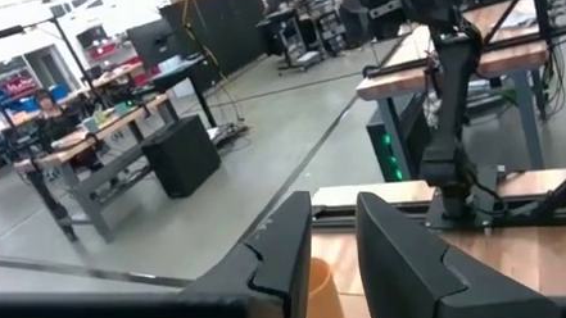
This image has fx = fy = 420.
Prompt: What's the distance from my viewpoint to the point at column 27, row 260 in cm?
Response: 344cm.

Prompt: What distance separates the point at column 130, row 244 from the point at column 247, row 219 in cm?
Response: 94cm.

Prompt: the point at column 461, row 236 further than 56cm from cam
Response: Yes.

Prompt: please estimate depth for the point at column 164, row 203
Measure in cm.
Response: 348cm.

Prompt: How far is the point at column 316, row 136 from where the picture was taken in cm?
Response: 355cm.

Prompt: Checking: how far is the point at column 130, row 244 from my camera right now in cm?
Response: 304cm.

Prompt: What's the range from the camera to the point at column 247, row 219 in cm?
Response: 272cm.

